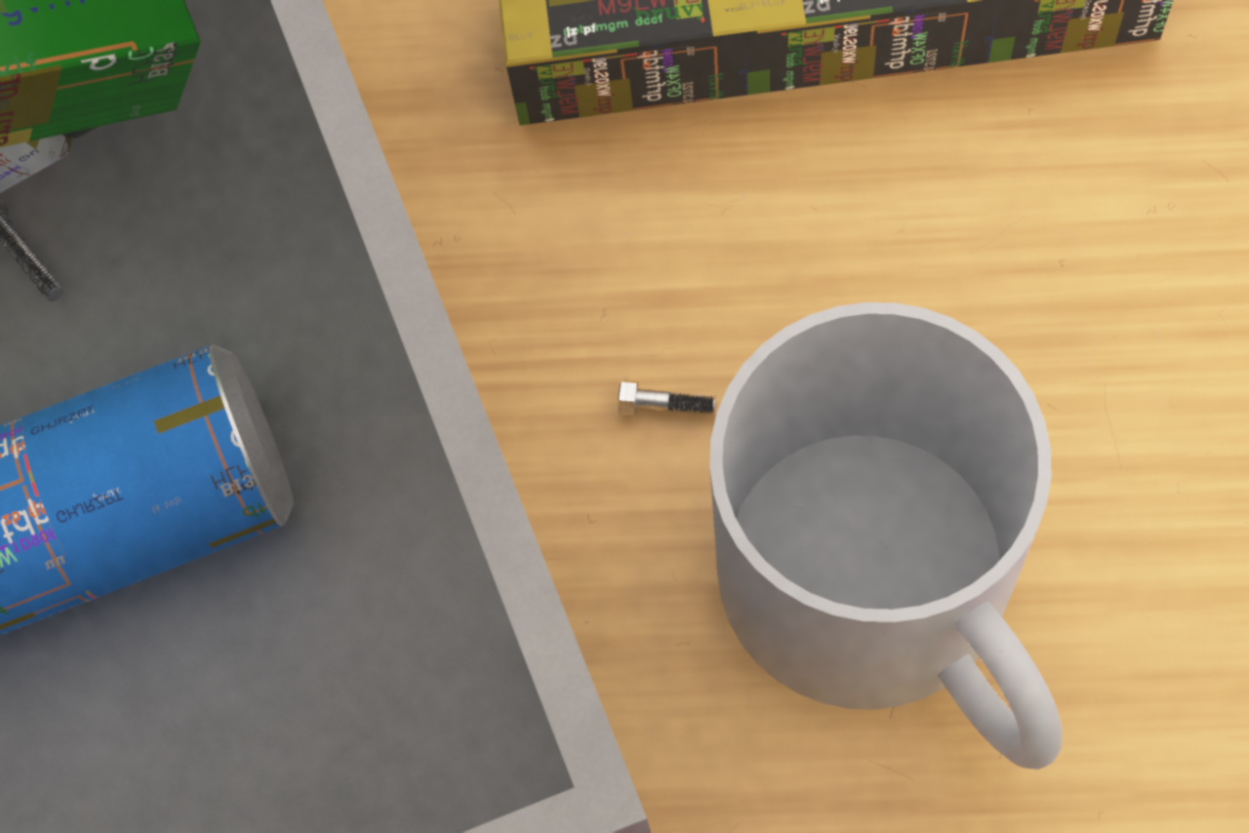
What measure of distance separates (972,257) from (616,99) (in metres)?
0.116

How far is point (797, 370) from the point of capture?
53.3 cm

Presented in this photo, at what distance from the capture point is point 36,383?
614 mm

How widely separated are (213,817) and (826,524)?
0.185 metres

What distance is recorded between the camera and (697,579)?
584 millimetres

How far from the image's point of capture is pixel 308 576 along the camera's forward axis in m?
0.588

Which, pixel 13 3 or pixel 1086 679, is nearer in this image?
pixel 13 3

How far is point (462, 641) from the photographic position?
0.579m

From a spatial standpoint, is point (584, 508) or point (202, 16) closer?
point (584, 508)

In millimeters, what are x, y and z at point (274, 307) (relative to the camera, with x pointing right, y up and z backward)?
(-103, 32, -618)

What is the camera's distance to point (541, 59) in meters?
0.603

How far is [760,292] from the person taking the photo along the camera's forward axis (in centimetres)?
61.4

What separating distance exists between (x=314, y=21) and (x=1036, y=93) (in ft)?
0.972

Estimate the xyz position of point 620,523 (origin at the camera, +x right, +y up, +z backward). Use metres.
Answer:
(-0.001, -0.030, -0.591)

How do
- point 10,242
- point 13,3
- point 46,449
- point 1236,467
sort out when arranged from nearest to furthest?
1. point 13,3
2. point 46,449
3. point 1236,467
4. point 10,242

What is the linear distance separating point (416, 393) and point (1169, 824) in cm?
23.9

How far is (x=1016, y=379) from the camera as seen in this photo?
0.503 metres
